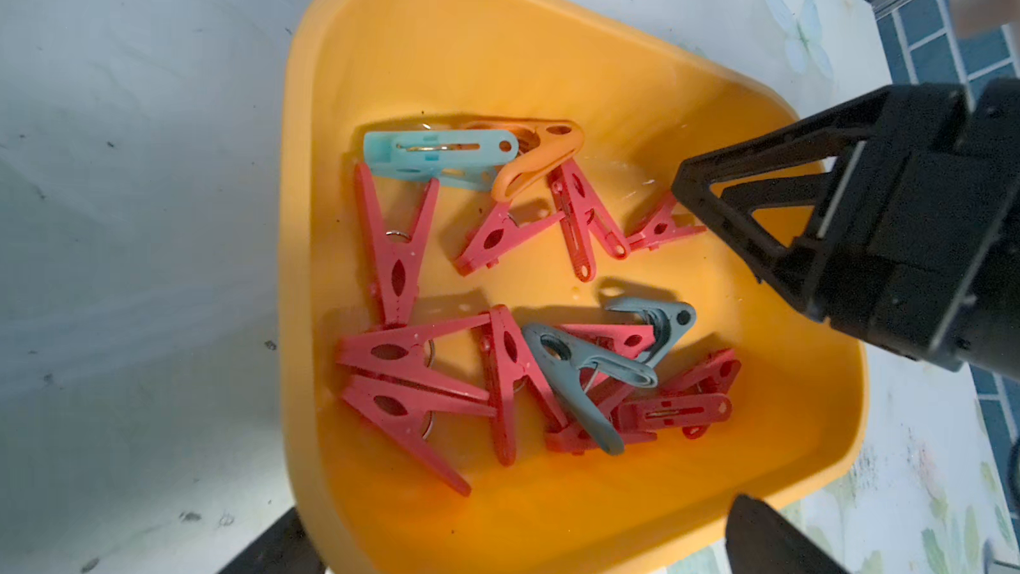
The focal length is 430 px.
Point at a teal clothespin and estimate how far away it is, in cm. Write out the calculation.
Location: (456, 159)
Edge pixels: (365, 162), (512, 160)
Apparent span = √((512 − 365)² + (162 − 160)²) = 147 px
Physical span ≈ 5.6 cm
Distance from the camera = focal length × physical span / apparent span = 430 × 5.6 / 147 = 16.4 cm
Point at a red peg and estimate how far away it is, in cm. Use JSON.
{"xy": [392, 404], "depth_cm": 14.7}
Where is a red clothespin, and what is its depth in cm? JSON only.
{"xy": [396, 257], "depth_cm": 15.3}
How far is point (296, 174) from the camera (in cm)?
9.0
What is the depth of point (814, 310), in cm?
13.2
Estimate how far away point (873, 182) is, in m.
0.123
